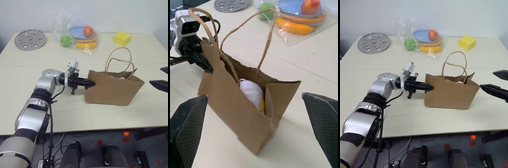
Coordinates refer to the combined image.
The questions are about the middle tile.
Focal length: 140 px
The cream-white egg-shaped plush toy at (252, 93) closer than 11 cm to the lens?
No.

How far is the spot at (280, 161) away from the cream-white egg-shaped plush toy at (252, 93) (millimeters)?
About 143 mm apart.

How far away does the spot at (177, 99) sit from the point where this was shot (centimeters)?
Somewhere near 34.0 cm.

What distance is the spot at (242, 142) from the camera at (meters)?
Around 0.265 m.

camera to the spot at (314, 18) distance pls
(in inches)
Depth: 21.2 in.

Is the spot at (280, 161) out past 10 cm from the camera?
Yes.

